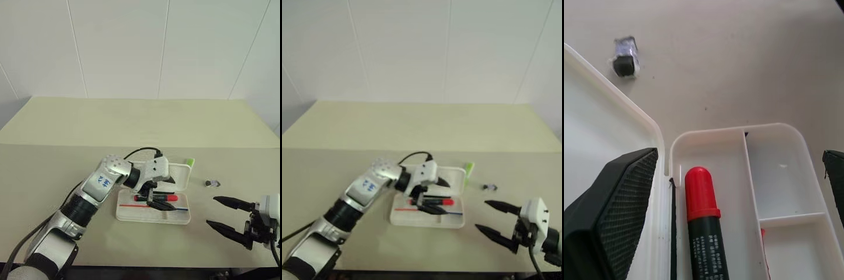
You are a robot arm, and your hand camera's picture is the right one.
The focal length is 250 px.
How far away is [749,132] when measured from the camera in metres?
0.189

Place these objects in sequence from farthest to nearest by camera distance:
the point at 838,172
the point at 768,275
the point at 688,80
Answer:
the point at 688,80, the point at 768,275, the point at 838,172

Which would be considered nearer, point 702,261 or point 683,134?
point 702,261

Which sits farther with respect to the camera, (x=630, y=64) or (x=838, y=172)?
(x=630, y=64)

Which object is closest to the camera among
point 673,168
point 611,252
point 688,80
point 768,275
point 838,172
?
point 611,252

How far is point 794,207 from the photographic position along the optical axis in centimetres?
15.8

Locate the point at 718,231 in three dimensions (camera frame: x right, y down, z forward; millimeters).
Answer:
(9, 57, 152)

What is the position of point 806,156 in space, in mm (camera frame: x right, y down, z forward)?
(74, 12, 172)

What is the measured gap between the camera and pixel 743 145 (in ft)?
0.595

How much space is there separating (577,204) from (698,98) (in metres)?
0.164

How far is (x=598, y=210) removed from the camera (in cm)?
6.0

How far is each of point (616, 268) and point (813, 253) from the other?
12.4 centimetres

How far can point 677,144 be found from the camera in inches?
7.40

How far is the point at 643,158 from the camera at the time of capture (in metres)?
0.089

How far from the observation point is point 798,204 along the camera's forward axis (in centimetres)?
15.8

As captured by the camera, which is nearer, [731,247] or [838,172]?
[838,172]

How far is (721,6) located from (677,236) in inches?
11.16

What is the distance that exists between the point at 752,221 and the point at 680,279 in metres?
0.055

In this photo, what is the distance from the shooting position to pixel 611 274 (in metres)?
0.064

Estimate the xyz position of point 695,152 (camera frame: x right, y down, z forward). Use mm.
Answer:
(-6, 10, 189)

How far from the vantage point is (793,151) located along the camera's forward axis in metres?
0.178

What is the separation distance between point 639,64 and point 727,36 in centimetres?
10.2

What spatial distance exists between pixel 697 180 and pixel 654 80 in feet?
0.396
